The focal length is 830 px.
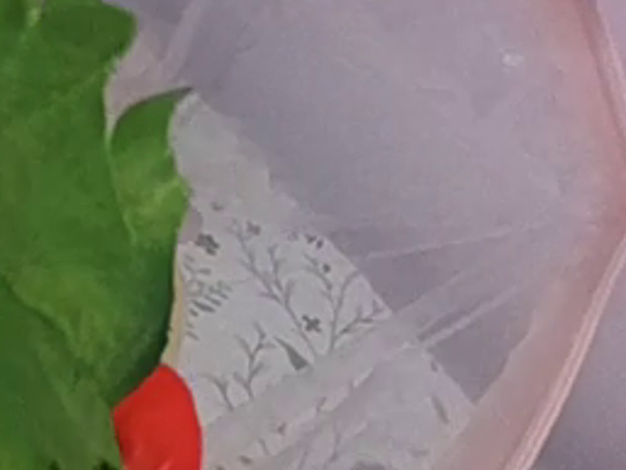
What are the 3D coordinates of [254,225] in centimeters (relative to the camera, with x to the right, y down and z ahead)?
(-3.8, -0.6, 53.2)

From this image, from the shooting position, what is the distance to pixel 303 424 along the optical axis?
437 millimetres

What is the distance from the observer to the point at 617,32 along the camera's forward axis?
1.629ft

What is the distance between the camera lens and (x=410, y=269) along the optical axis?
0.584 m

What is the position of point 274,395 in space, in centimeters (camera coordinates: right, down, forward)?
(-2.0, 8.5, 43.8)

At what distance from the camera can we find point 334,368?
0.483 metres

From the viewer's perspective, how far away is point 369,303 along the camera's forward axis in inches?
21.49

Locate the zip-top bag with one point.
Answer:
(427, 178)

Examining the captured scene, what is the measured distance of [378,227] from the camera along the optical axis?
1.910 ft

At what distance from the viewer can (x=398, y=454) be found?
1.518ft

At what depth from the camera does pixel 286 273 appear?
0.516m

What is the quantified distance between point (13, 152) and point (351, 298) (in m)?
0.464
